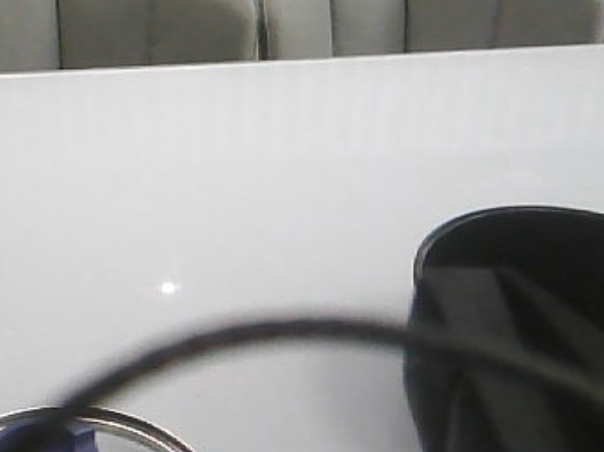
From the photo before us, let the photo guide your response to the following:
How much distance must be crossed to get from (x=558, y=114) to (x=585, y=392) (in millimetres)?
769

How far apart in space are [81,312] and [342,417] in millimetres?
174

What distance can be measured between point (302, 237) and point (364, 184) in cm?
10.0

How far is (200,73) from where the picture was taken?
0.886 meters

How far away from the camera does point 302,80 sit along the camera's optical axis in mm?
887

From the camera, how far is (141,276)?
0.587m

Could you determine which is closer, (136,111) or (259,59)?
(136,111)

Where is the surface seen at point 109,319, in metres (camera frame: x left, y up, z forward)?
(0.119, -0.058, 0.547)

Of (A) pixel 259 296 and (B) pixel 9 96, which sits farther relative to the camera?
(B) pixel 9 96

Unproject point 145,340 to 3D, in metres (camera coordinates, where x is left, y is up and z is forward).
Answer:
(0.094, -0.069, 0.534)

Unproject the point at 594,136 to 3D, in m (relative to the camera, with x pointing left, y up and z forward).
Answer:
(-0.260, 0.083, 0.827)

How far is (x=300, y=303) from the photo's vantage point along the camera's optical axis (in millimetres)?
578

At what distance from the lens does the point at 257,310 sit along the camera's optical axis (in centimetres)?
56.8

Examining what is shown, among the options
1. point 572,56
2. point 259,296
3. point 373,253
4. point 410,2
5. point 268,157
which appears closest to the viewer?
point 259,296

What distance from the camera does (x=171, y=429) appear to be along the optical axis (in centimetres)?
47.8

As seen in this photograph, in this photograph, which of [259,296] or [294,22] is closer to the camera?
[259,296]

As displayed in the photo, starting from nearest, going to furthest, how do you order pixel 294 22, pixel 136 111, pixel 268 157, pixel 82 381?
1. pixel 82 381
2. pixel 268 157
3. pixel 136 111
4. pixel 294 22

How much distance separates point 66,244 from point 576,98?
0.535 m

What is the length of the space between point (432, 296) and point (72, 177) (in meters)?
0.577

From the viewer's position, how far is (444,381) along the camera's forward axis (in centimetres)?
14.1

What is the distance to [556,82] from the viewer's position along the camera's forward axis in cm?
92.6

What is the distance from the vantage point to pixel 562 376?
0.132 metres

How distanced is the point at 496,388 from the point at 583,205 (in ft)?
2.034
